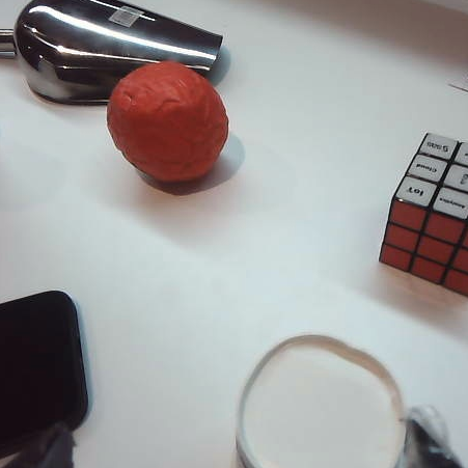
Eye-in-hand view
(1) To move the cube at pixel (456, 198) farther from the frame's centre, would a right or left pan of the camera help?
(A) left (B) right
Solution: A
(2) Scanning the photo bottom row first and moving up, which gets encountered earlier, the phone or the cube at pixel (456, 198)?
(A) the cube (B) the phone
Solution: B
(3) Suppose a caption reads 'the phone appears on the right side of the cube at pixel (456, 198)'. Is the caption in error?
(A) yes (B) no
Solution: A
